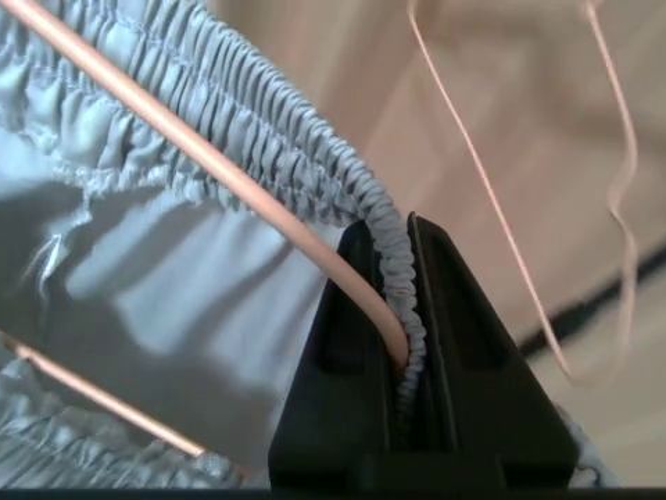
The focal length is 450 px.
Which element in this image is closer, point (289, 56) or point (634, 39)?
point (634, 39)

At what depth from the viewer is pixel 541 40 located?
465mm

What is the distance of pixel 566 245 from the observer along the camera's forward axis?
24.84 inches

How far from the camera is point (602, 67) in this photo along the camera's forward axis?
45.9cm

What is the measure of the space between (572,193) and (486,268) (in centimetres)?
19.7

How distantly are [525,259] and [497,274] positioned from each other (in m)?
0.060

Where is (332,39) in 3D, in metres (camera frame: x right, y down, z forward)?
(0.000, -0.263, 0.555)

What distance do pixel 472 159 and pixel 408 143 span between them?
0.296 ft

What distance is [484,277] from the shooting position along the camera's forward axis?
737 mm

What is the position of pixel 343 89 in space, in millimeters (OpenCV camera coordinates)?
(15, -216, 598)

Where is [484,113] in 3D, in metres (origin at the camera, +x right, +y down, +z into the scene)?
(0.191, -0.171, 0.545)

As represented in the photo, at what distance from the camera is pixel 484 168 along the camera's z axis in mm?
599

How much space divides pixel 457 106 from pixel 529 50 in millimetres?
105

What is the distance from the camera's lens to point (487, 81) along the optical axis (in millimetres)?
518

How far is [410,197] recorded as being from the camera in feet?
2.230

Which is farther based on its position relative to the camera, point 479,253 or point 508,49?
point 479,253

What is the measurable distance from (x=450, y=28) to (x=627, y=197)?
31.5cm

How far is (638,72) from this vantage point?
44.6 cm

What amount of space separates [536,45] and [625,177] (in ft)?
0.677

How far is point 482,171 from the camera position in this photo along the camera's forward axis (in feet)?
1.981

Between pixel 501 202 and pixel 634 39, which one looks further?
pixel 501 202
